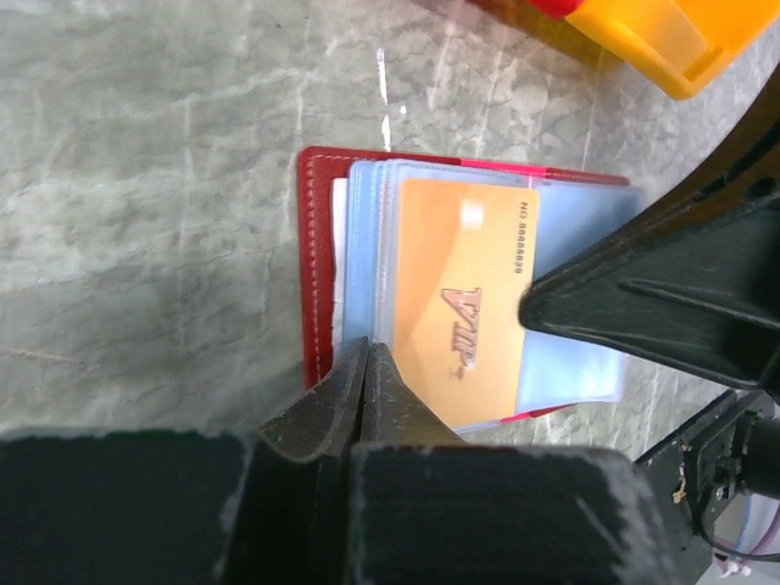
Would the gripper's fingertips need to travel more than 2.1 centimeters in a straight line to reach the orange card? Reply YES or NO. YES
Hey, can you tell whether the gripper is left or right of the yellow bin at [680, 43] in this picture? left
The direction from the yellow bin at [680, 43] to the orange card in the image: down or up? down
